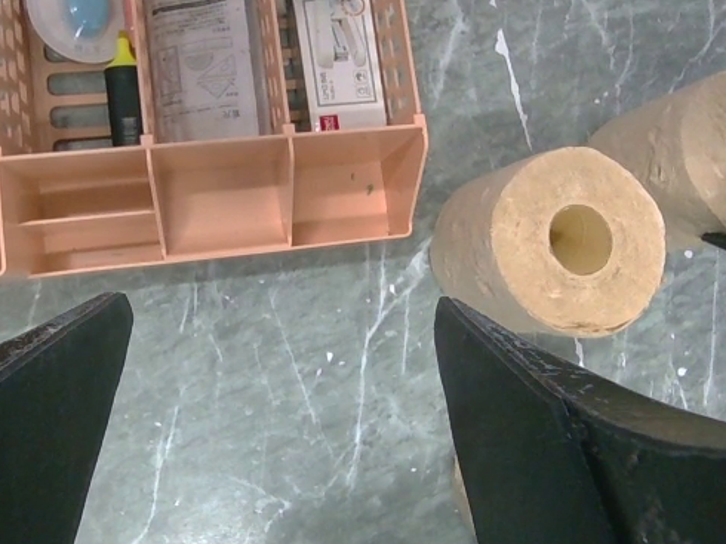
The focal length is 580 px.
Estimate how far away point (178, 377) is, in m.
0.397
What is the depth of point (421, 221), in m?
0.435
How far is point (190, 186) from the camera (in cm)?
38.3
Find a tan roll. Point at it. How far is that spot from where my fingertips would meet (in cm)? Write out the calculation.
Where the fingertips would meet: at (306, 314), depth ≈ 14.9 cm
Tan roll: at (578, 277), depth ≈ 33.5 cm
Forward = object depth − fingertip depth = 33.5 − 14.9 = 18.6 cm
Right of the fingertips ≈ 15.9 cm
Down from the fingertips ≈ 0.3 cm
Distance = √(forward² + right² + down²) = √(18.6² + 15.9² + 0.3²) = 24.5 cm
